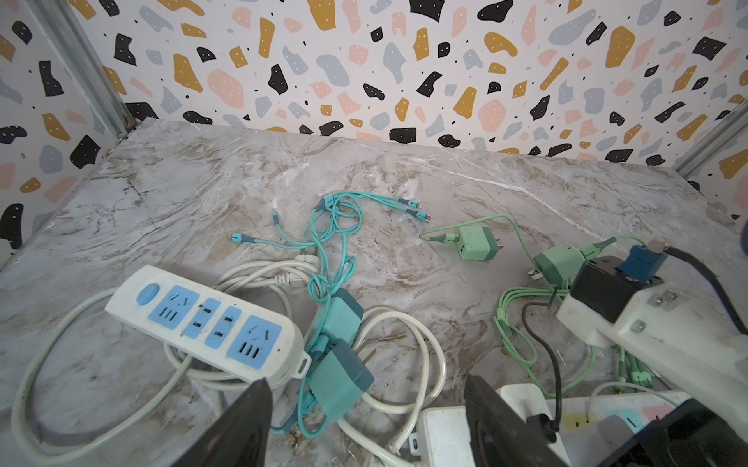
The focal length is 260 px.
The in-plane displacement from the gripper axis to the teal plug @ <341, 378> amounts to 0.023 metres left and 0.104 metres down.
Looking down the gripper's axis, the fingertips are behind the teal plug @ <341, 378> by 0.084 metres.
